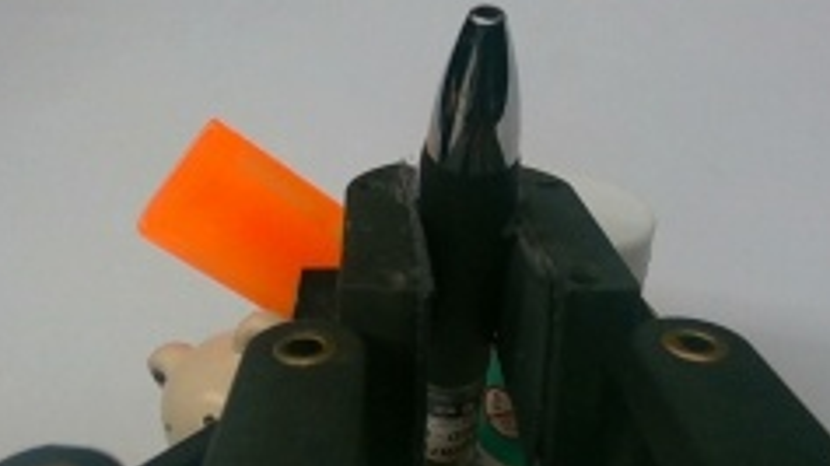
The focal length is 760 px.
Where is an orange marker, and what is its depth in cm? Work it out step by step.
Position in the image: (239, 215)
Edges: (213, 278), (285, 170)
Size in pixels = sqrt((285 - 213)^2 + (278 - 170)^2) = 130 px
Actual size ≈ 2.3 cm
Depth = focal length * actual size / size in pixels = 760 * 2.3 / 130 = 13.4 cm
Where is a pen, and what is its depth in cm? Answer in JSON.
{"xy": [471, 152], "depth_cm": 8.9}
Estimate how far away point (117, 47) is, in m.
0.387
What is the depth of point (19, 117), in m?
0.370
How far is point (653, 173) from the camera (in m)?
0.241
